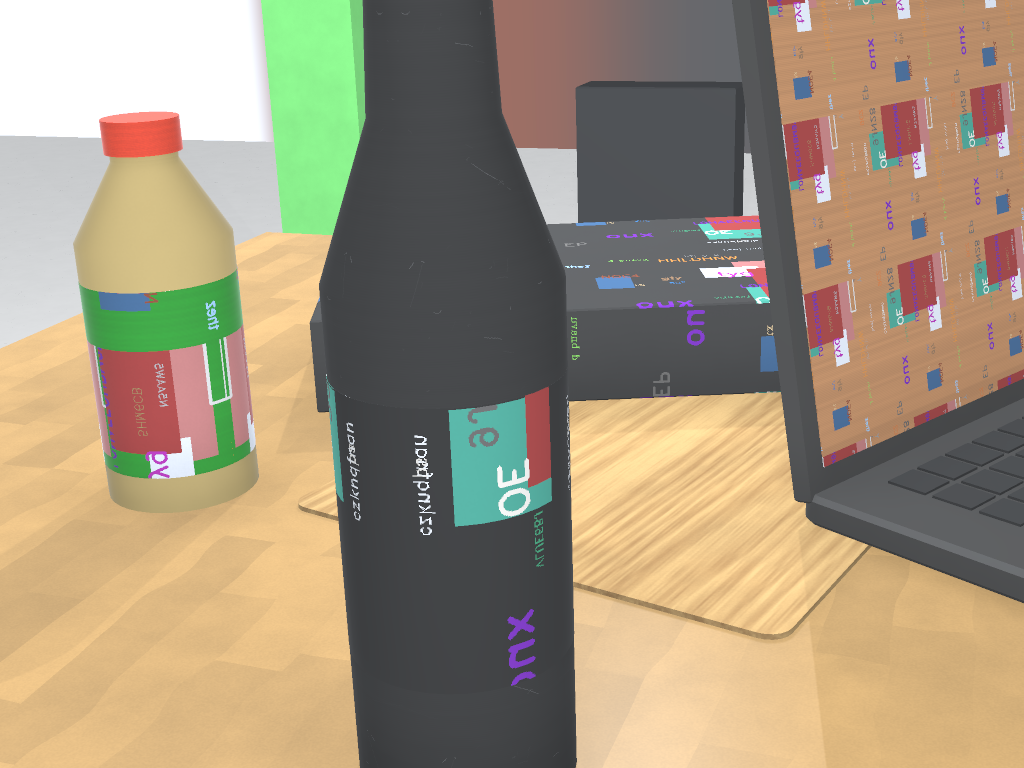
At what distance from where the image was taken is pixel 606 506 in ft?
1.717

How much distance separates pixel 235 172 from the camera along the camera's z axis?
16.665ft

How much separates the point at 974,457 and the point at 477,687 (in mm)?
274

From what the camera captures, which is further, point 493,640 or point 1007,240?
point 1007,240

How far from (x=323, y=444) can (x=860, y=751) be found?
303 millimetres

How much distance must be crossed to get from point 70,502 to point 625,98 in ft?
10.760

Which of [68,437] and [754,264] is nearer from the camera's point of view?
[68,437]

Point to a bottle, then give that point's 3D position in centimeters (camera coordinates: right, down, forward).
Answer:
[164, 326], at (-13.3, -2.2, 51.2)

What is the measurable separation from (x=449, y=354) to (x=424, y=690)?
88 millimetres

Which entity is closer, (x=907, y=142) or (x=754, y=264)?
(x=907, y=142)

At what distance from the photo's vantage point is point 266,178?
16.193ft

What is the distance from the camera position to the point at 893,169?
519mm

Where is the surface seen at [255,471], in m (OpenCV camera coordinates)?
(-0.107, 0.037, 0.562)

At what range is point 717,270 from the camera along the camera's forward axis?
68.0 centimetres

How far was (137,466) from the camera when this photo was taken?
0.532m

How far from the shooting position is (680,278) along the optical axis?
0.668 meters

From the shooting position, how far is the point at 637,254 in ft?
2.356

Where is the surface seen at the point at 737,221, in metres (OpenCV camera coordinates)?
(0.132, -0.095, 0.785)
